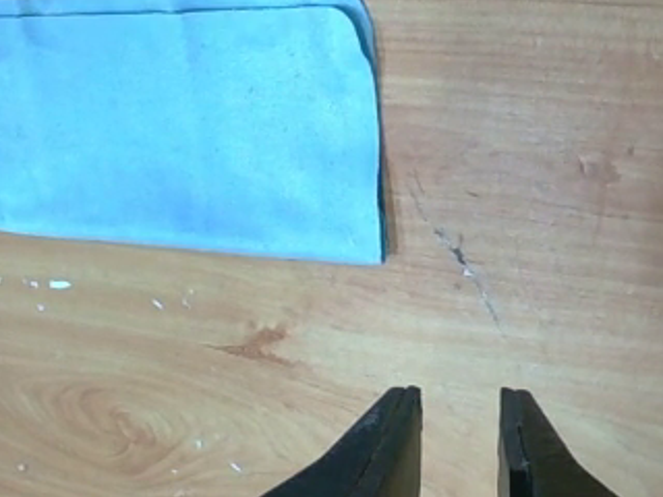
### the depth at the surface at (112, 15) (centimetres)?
25.3 cm

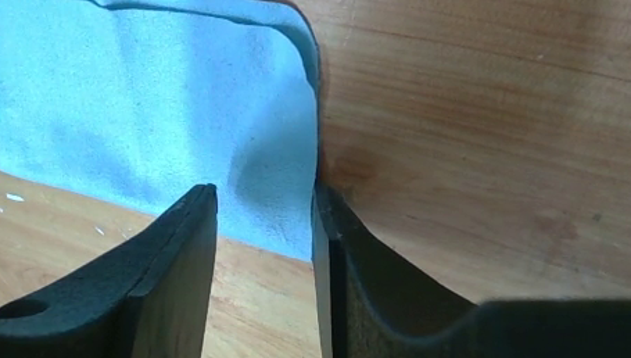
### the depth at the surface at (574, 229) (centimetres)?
13.0 cm

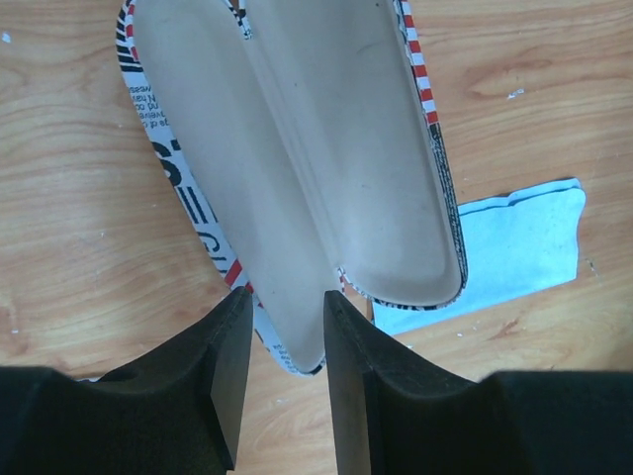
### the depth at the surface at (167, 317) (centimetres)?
20.0 cm

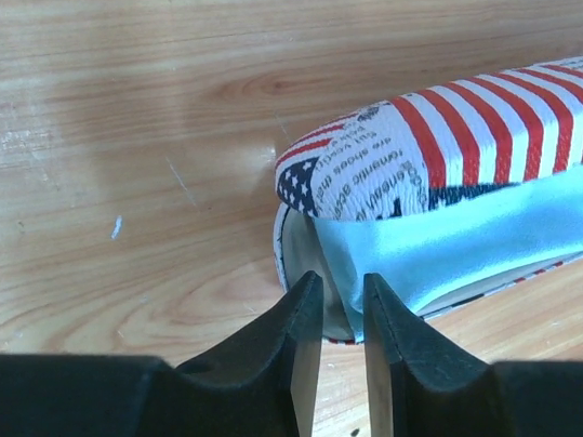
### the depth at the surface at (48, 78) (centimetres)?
12.4 cm

